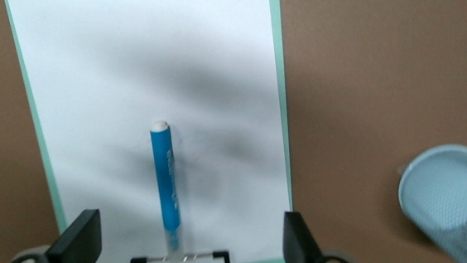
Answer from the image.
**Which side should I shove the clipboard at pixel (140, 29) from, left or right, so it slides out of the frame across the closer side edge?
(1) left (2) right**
2

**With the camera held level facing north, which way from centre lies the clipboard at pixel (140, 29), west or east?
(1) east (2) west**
2

